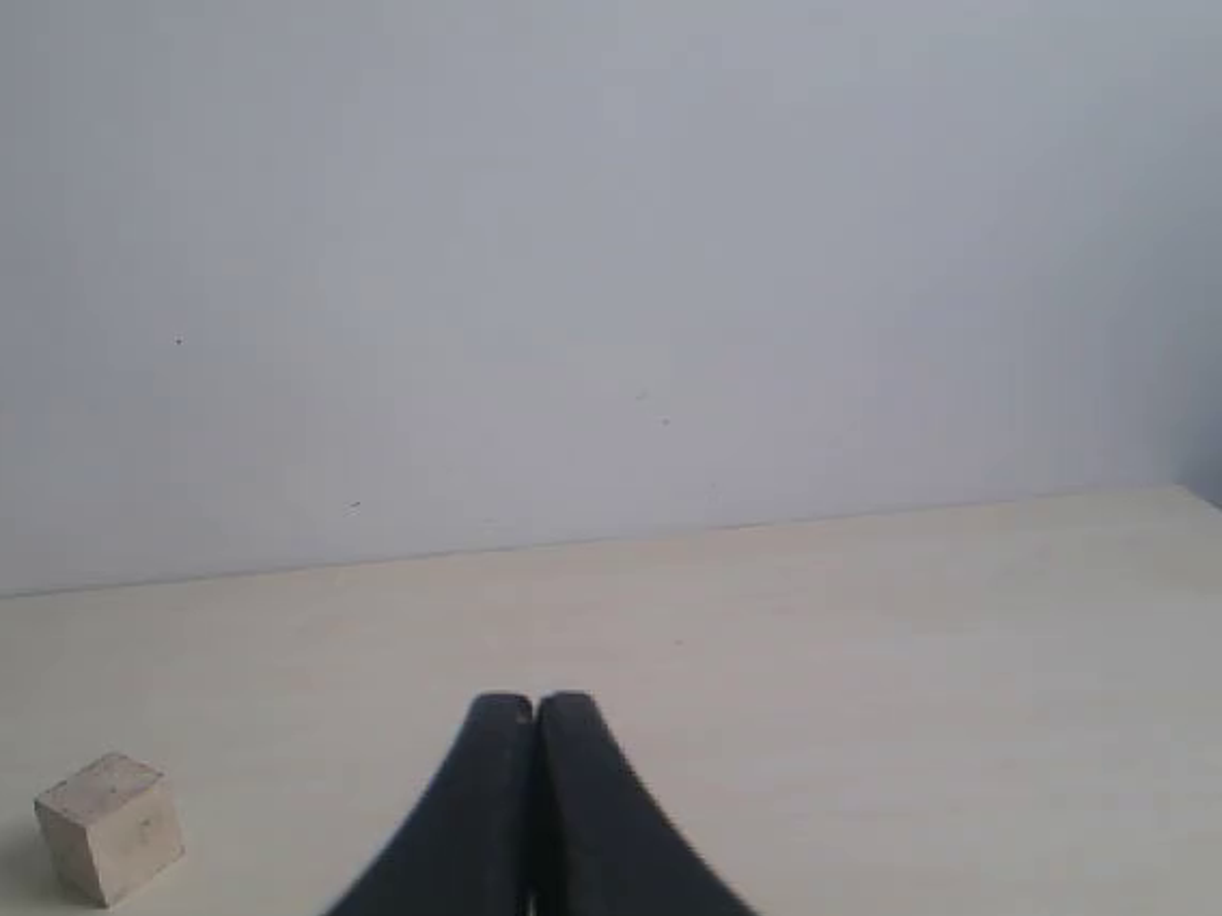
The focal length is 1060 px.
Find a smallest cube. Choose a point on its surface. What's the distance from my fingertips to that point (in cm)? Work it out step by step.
Where the fingertips would meet: at (524, 758), depth: about 12.0 cm
Smallest cube: at (108, 820), depth: about 42.1 cm
Ahead = object depth - fingertip depth = 42.1 - 12.0 = 30.1 cm
Right of the fingertips: about -16.5 cm
Down from the fingertips: about 10.3 cm
Straight-line distance = sqrt(ahead^2 + right^2 + down^2) = sqrt(30.1^2 + (-16.5)^2 + 10.3^2) = 35.8 cm
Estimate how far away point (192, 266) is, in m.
0.627
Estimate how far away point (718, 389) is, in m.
0.674
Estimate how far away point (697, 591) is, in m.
0.642
